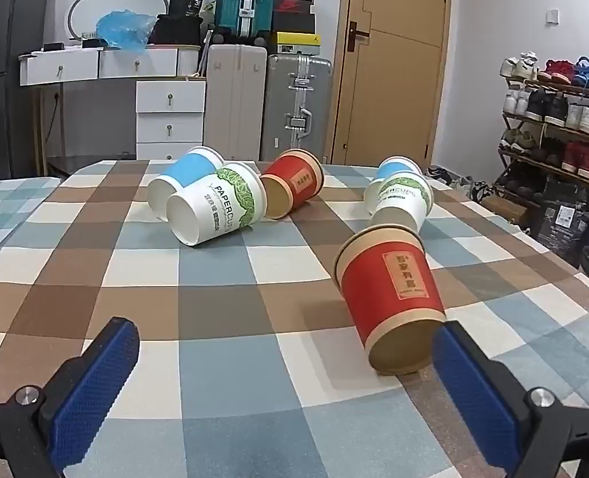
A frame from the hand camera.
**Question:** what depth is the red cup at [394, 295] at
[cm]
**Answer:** The red cup at [394, 295] sits about 19.8 centimeters away.

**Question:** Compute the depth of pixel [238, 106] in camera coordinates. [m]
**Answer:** Its depth is about 1.643 meters.

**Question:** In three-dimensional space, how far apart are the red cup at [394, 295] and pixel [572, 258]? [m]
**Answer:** About 1.525 meters.

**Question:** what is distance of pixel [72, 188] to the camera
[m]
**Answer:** Close to 0.437 meters.

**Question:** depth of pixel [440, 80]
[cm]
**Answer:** That's 240.6 centimeters.

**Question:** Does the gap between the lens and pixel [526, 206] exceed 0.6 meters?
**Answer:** Yes.

